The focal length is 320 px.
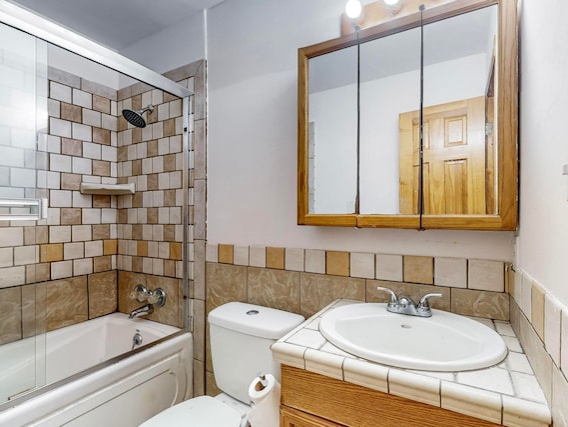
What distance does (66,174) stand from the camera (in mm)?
1886

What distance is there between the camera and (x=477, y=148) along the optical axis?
3.53 ft

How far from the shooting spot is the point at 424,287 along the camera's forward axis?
1.20 m

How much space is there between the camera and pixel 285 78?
4.94ft

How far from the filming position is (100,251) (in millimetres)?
2033

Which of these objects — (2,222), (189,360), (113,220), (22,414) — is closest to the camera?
(22,414)

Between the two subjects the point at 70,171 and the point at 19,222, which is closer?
the point at 19,222

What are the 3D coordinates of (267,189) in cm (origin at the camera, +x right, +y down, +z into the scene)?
(-9, -12, 156)

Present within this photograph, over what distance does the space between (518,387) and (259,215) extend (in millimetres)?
1147

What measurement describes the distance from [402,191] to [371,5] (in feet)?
2.48

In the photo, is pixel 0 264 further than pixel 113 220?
No

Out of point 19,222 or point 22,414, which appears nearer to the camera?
point 22,414

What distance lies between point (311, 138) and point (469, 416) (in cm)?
105

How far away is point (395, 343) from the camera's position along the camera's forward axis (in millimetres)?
1091

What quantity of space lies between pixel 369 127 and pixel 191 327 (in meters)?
1.41

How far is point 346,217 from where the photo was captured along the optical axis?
1262mm

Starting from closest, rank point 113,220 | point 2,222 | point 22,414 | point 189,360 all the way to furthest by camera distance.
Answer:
point 22,414, point 2,222, point 189,360, point 113,220

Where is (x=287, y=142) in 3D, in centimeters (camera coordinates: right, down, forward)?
(2, -33, 150)

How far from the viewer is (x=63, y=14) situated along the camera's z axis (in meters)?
1.76

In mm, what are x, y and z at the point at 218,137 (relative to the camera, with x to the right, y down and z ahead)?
(-363, -416, 1723)

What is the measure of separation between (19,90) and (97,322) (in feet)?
4.45

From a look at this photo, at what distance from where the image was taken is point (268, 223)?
1.56m

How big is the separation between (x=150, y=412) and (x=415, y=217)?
150 cm
